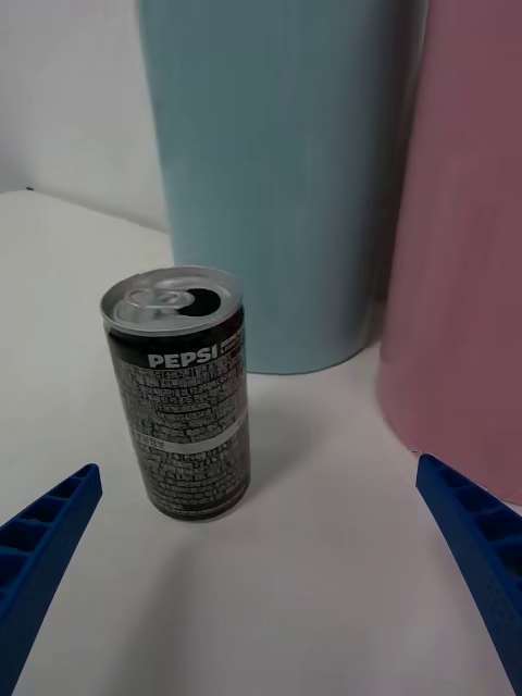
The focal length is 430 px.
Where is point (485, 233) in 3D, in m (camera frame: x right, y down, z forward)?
(0.083, -0.043, 0.153)

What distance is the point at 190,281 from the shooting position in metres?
0.17

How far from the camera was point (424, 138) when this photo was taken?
6.74 inches

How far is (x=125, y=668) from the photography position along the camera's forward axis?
0.15 meters

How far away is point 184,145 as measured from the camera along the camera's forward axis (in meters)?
0.23

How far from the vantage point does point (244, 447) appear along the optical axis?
0.632 ft

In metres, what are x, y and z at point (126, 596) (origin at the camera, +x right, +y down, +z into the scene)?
(-0.051, 0.097, 0.167)

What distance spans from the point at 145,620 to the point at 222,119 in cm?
22.0

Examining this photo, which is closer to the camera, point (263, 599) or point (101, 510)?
point (263, 599)

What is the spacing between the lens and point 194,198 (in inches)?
9.44

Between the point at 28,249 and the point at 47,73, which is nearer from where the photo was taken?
the point at 28,249

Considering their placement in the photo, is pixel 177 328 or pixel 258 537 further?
pixel 258 537

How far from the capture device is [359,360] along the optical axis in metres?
0.30

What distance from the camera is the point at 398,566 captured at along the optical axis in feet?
0.58

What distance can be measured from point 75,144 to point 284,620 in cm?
62.5

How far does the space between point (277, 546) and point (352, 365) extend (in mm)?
143

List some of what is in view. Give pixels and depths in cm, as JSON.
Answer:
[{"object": "can", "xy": [187, 408], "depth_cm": 15.6}, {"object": "light blue bin", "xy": [273, 173], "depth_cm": 21.3}, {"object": "pink bin", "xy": [468, 218], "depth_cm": 15.7}]

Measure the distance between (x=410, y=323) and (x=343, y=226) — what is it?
2.69 inches
